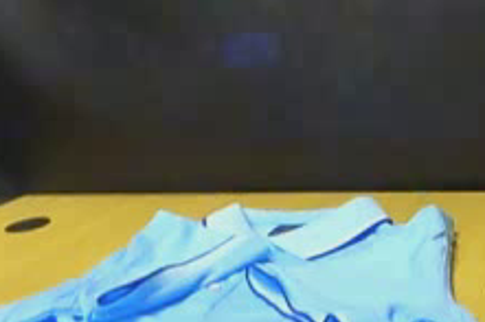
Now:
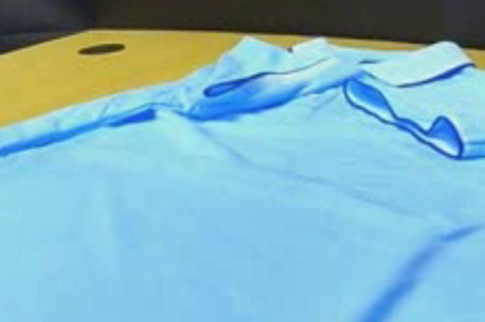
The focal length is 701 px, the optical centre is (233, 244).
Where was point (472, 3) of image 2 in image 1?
[390, 144]
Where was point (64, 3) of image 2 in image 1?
out of view
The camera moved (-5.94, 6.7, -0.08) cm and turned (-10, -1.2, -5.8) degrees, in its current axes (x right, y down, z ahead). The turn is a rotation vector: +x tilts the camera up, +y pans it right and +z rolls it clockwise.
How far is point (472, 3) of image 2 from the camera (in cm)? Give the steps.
Same point in image 1: (390, 144)
Lens distortion: too large to triangulate
Depth ≈ 68.5 cm
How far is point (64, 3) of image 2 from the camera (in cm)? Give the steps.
Same point in image 1: out of view, so can't triangulate
Depth ≈ 90.2 cm
